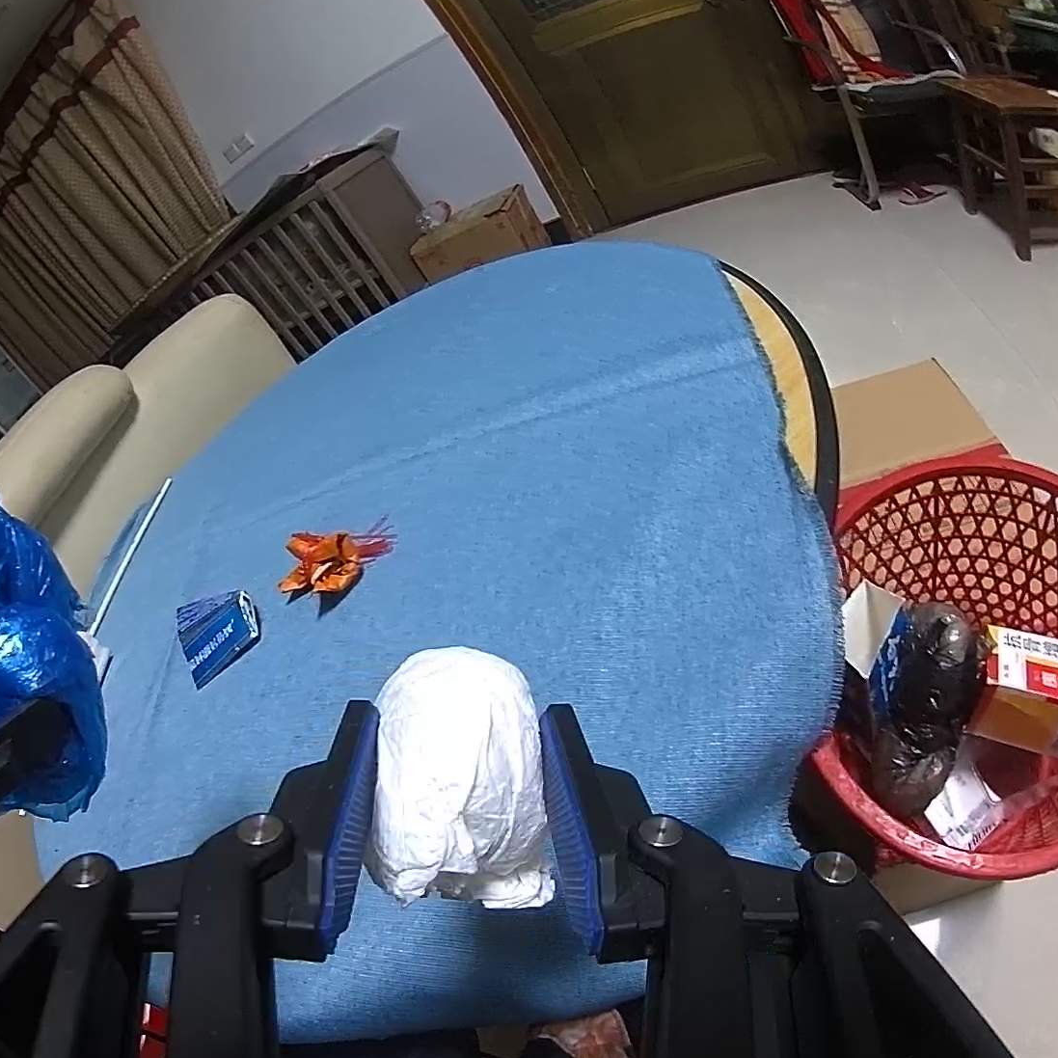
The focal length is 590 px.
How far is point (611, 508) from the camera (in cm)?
31.8
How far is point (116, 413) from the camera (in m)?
0.818
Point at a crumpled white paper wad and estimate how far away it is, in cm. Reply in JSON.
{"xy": [456, 777], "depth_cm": 9.7}
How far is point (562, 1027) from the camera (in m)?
0.191
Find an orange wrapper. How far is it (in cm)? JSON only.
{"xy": [329, 559], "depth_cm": 40.0}
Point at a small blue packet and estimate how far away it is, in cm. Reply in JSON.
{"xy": [216, 638], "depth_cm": 42.6}
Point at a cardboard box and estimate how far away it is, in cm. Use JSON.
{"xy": [905, 421], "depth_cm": 42.9}
